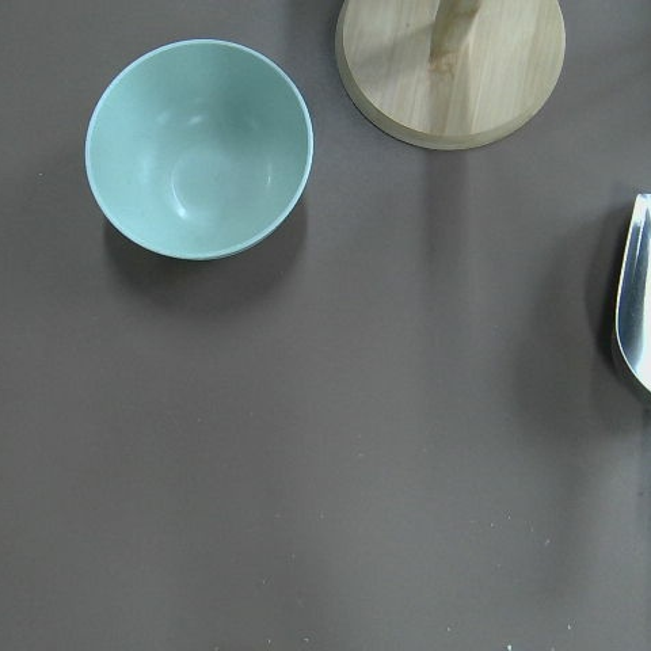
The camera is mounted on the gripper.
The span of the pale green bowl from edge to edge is 13.3 centimeters.
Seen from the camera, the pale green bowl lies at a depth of 41.5 centimeters.
